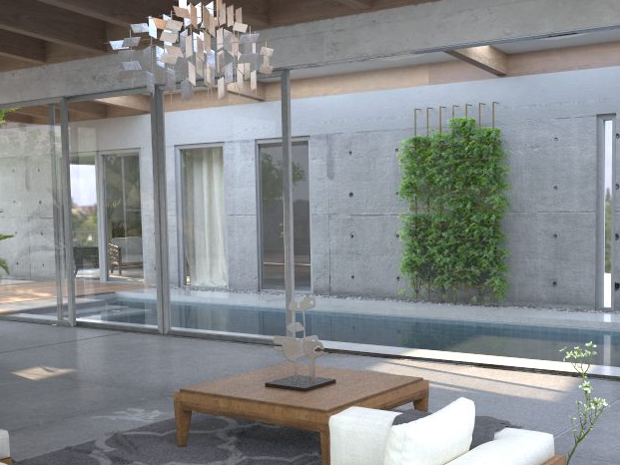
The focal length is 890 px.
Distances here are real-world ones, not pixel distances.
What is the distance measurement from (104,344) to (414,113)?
5585 millimetres

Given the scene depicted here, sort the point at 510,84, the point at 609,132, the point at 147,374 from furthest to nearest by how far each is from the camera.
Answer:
the point at 510,84 > the point at 609,132 > the point at 147,374

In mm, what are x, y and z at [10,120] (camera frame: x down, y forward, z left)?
(-1391, 11331, 3724)

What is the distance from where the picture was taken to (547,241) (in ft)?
37.6

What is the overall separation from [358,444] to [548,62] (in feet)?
29.3

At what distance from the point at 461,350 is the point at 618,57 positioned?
183 inches

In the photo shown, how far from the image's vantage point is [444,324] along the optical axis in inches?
419

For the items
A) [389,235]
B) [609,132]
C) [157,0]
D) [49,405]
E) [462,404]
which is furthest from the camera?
[389,235]

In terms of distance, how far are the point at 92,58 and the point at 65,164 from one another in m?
1.33

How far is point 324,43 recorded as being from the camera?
8.29m

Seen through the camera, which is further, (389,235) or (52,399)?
(389,235)

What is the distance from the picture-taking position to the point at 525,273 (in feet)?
38.3

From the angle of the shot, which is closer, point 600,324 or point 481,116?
point 600,324

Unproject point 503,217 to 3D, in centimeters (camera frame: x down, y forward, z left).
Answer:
(-21, 1185, -261)

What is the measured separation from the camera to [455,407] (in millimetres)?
3171

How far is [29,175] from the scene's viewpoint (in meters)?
11.1

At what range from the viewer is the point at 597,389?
21.2 ft

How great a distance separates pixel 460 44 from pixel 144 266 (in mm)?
4538

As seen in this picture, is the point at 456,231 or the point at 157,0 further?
the point at 456,231

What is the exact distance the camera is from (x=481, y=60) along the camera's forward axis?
11249 mm

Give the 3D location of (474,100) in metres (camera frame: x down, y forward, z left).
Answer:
(-1.80, 12.06, -2.25)

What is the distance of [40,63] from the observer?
1077cm

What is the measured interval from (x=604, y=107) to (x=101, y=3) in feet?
20.2
